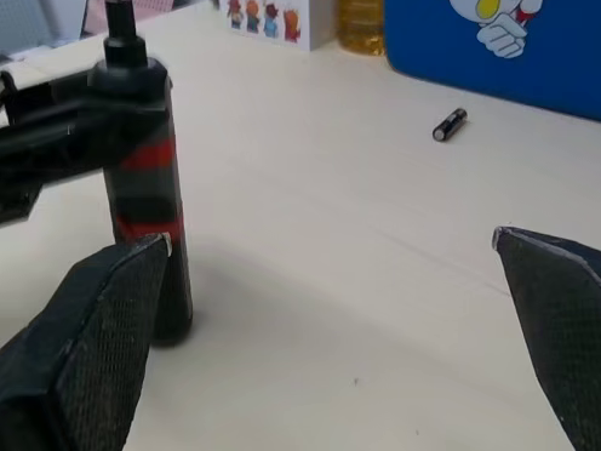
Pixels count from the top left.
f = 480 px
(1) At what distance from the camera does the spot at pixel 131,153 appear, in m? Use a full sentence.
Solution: The spot at pixel 131,153 has a depth from the camera of 0.206 m.
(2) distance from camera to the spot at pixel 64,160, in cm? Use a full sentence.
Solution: From the viewpoint of this photo, the spot at pixel 64,160 is 18.9 cm away.
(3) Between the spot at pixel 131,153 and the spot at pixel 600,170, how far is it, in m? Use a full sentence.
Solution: The real-world distance between the spot at pixel 600,170 and the spot at pixel 131,153 is approximately 0.372 m.
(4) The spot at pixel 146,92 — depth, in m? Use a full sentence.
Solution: The spot at pixel 146,92 appears at a camera distance of 0.202 m.
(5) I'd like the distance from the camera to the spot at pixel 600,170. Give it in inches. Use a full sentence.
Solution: The distance between the lens and the spot at pixel 600,170 is 15.5 in.
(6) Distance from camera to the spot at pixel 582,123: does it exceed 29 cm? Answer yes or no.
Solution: yes
